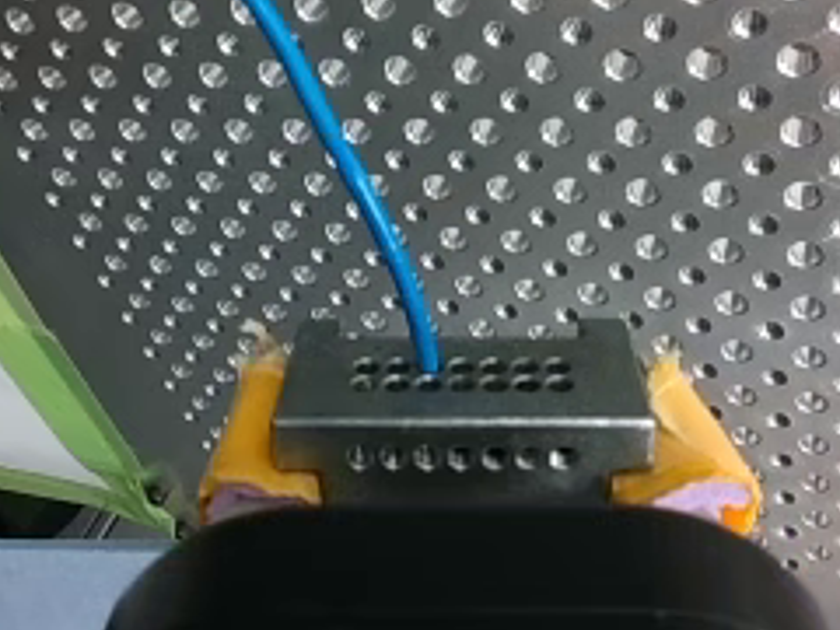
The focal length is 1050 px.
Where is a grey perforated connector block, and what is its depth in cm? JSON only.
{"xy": [505, 432], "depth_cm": 12.0}
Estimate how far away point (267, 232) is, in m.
0.345
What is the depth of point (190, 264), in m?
0.372
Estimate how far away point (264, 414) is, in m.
0.131
